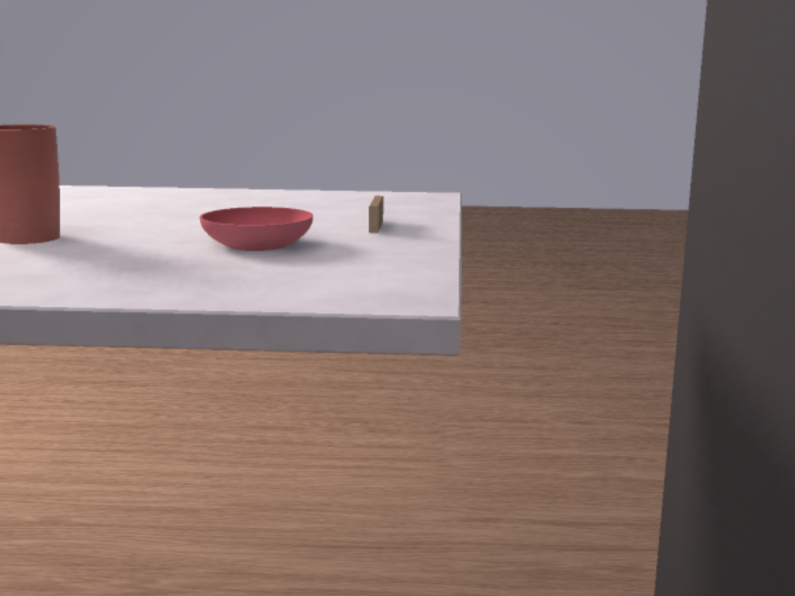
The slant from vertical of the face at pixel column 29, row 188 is 3°.
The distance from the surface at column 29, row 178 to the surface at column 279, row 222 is 24 cm.
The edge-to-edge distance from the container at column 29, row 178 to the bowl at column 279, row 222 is 15 cm.
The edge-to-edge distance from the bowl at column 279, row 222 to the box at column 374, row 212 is 7 cm.
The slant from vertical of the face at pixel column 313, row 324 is 0°.
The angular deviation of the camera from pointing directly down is 75°.
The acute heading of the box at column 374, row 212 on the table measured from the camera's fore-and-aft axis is 3°.
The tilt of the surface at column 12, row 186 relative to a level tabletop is 87°.
